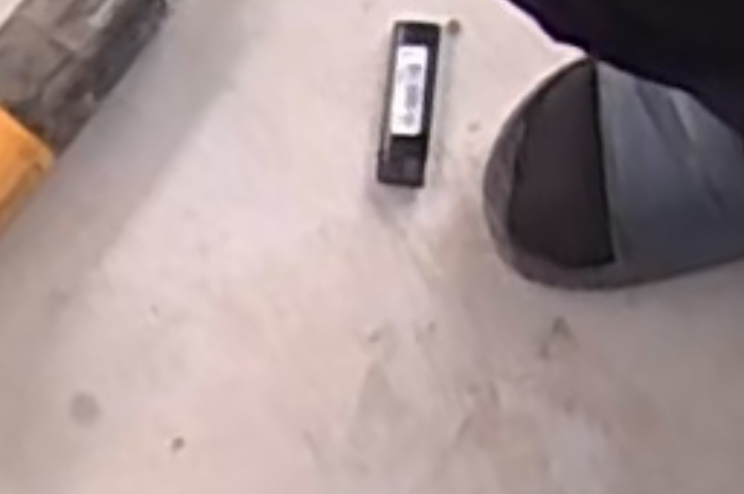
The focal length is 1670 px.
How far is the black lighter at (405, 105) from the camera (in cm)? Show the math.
Endpoints: (418, 20), (397, 189)
Real size ≈ 8.0 cm
Apparent size = √((418 − 397)² + (189 − 20)²) = 170 px
Distance from the camera = focal length × real size / apparent size = 1670 × 8.0 / 170 = 78.6 cm
